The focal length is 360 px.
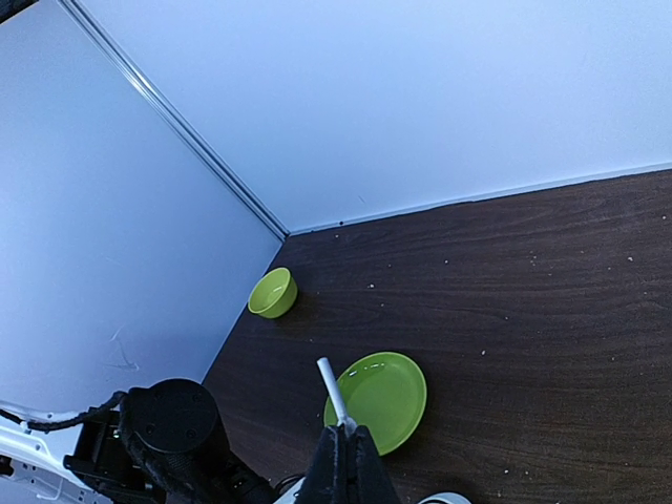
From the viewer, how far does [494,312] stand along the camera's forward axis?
1.411 ft

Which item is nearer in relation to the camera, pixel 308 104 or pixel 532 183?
pixel 532 183

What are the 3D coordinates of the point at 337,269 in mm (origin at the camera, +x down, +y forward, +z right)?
(39, 710, -7)

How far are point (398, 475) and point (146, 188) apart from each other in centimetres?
74.8

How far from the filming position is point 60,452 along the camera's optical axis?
7.81 inches

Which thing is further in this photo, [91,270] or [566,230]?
[91,270]

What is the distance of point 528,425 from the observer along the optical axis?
30.5cm

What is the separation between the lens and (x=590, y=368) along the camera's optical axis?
0.987ft

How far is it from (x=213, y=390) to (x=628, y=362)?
710 mm

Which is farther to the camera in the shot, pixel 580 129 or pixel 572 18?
pixel 580 129

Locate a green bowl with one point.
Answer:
(273, 292)

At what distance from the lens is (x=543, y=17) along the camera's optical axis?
339 millimetres

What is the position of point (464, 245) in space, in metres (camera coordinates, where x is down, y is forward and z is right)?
(-0.007, 0.545, 0.196)

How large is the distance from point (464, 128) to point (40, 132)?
0.828m

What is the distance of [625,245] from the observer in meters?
0.357

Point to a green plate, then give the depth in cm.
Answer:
(386, 399), 43.0 cm

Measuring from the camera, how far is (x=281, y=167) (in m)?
0.791

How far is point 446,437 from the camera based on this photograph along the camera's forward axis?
0.354 metres

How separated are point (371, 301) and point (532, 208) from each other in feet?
1.002
